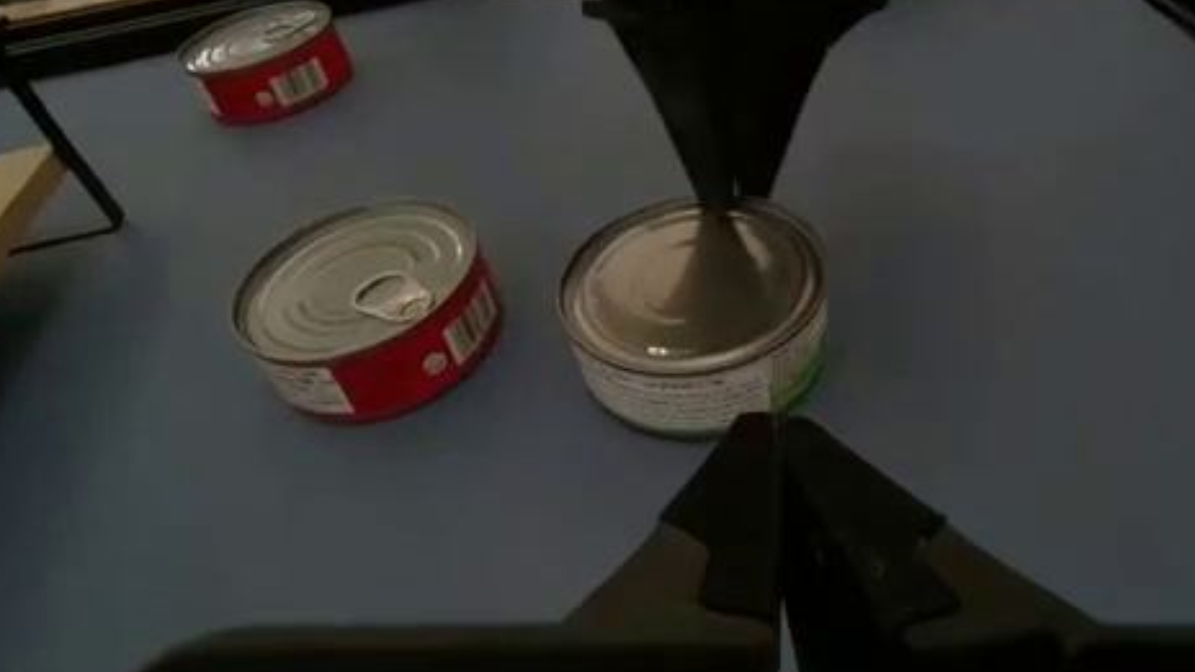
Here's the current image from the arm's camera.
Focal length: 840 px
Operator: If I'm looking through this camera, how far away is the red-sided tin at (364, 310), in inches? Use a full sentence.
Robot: Measured from the camera, the red-sided tin at (364, 310) is 11.1in away.
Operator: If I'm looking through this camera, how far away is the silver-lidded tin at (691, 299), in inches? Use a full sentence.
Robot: Measured from the camera, the silver-lidded tin at (691, 299) is 10.0in away.
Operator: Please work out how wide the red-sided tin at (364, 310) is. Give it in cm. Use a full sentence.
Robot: The span of the red-sided tin at (364, 310) from edge to edge is 7.8cm.
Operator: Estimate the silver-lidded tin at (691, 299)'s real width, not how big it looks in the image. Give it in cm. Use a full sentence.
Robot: Edge to edge, the silver-lidded tin at (691, 299) spans 8.0cm.
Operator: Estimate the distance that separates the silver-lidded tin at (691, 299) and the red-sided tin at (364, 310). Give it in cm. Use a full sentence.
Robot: Going straight from the silver-lidded tin at (691, 299) to the red-sided tin at (364, 310) covers 11.5cm.
